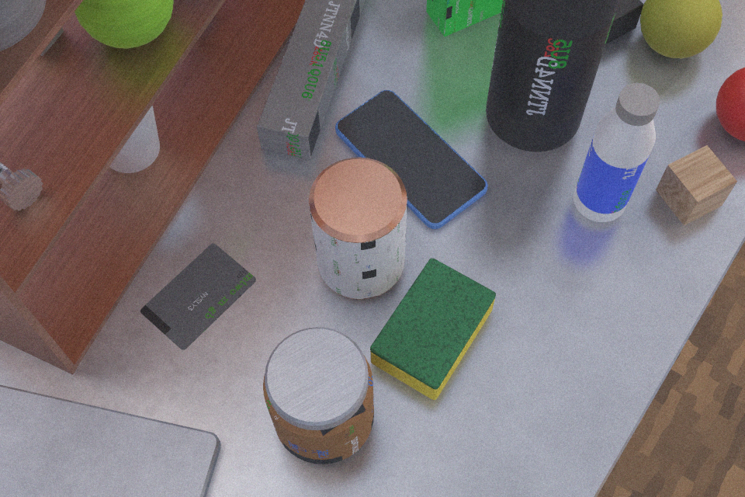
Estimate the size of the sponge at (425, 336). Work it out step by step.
Physical size ~ 9.9 cm
Edges: (399, 379), (464, 275)
Size in pixels = sqrt((464 - 399)**2 + (379 - 275)**2) = 123 px
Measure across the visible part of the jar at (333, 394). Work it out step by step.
Physical size ~ 7.6 cm
Edges: (265, 397), (372, 393)
Size in pixels = sqrt((372 - 265)**2 + (397 - 393)**2) = 107 px
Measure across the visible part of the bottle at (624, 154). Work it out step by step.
Physical size ~ 4.4 cm
Edges: (591, 141), (645, 162)
Size in pixels = sqrt((645 - 591)**2 + (162 - 141)**2) = 58 px
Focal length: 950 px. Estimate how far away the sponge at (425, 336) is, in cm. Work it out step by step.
Distance = focal length * physical size / size in pixels = 950 * 9.9 / 123 = 76.5 cm
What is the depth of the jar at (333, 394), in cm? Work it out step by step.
Distance = focal length * physical size / size in pixels = 950 * 7.6 / 107 = 67.5 cm
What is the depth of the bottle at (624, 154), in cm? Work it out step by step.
Distance = focal length * physical size / size in pixels = 950 * 4.4 / 58 = 72.1 cm
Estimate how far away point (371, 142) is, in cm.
85.8
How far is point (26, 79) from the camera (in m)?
0.724
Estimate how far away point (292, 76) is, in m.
0.857
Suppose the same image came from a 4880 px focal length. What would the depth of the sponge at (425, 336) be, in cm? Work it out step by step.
Distance = focal length * physical size / size in pixels = 4880 * 9.9 / 123 = 392.8 cm
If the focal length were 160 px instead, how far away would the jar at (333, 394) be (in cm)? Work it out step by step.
Distance = focal length * physical size / size in pixels = 160 * 7.6 / 107 = 11.4 cm
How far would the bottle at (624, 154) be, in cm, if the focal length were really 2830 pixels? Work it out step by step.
Distance = focal length * physical size / size in pixels = 2830 * 4.4 / 58 = 214.7 cm
